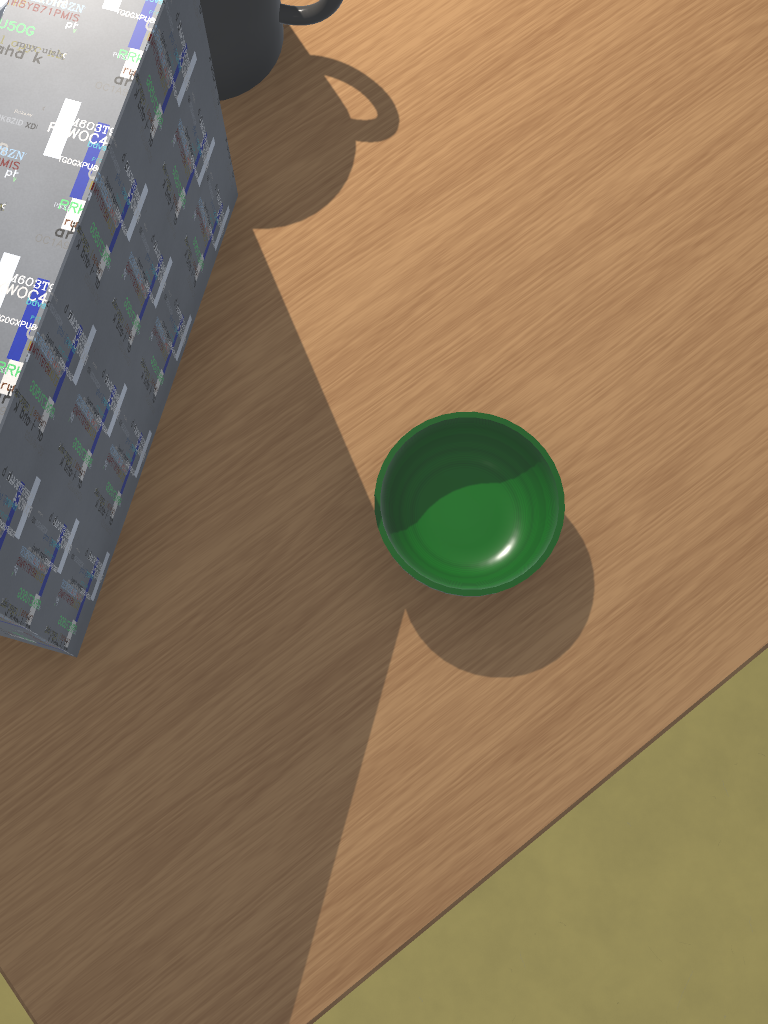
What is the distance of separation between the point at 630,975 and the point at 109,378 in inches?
36.56

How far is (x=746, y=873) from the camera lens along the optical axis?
47.92 inches

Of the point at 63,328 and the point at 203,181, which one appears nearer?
the point at 63,328

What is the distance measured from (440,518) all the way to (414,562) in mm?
30

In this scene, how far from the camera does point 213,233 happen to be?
0.620 metres

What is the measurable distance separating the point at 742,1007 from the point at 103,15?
1.103m

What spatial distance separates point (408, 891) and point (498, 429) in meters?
0.227

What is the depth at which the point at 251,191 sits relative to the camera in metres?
0.651

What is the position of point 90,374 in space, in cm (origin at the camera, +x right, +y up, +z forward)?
(-12.1, 5.6, 48.8)

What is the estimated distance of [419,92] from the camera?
0.669 m

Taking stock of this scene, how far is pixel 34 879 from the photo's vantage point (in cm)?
55.8

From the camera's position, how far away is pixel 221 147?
0.590 metres

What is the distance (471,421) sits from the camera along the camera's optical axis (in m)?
0.593

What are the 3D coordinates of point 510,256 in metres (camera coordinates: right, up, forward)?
(0.068, 0.138, 0.644)

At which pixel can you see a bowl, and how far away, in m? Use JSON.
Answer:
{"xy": [469, 503], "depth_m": 0.604}

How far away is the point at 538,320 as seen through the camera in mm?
635

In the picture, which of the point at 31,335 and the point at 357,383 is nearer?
the point at 31,335

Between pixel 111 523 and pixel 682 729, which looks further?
pixel 682 729
